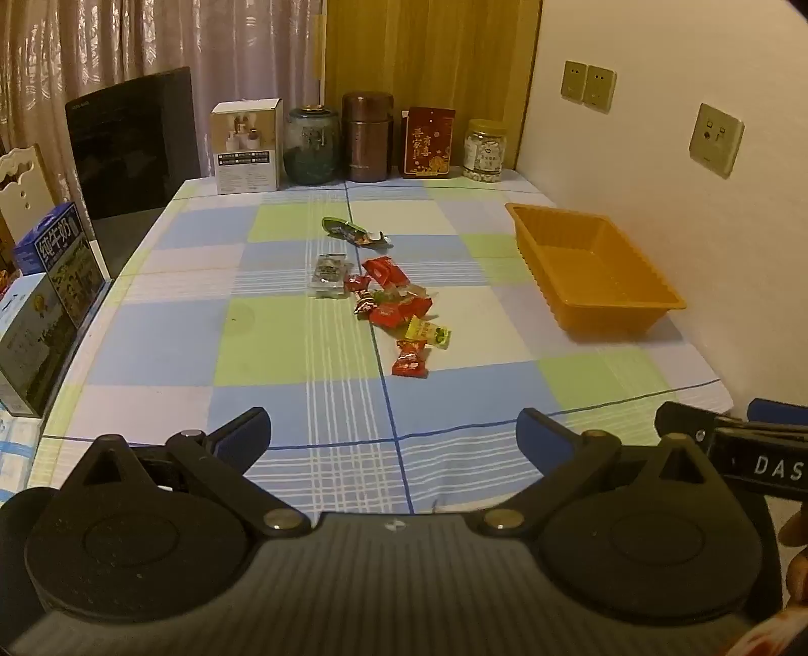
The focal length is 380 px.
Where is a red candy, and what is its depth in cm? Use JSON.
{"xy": [410, 365], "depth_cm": 38.1}
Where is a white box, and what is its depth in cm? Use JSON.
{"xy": [245, 128], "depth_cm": 62.7}
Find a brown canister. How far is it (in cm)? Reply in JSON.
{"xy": [366, 110], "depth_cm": 68.6}
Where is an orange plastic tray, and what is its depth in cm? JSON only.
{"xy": [599, 285], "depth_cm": 53.3}
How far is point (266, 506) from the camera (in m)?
0.063
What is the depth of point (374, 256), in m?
0.554
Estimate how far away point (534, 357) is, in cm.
41.1
